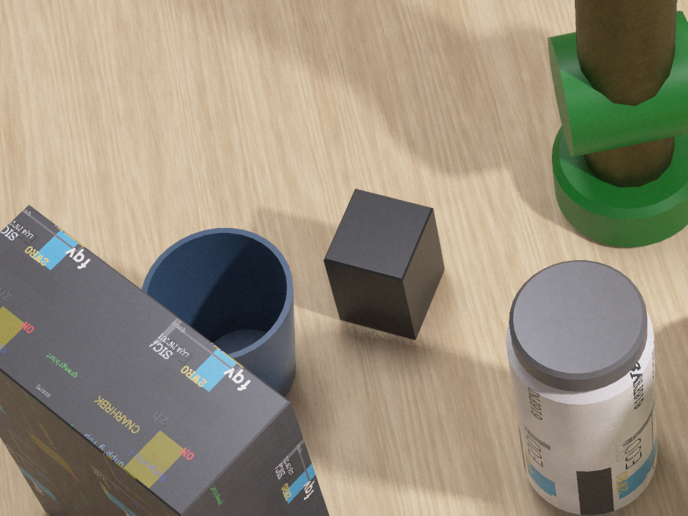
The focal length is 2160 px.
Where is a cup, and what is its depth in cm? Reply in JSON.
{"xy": [233, 298], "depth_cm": 109.9}
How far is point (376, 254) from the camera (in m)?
1.064
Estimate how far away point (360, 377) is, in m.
1.099
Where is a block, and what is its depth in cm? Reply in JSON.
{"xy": [385, 264], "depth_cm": 106.0}
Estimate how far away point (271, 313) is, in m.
1.098
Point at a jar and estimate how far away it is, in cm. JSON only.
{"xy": [584, 386], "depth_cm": 93.0}
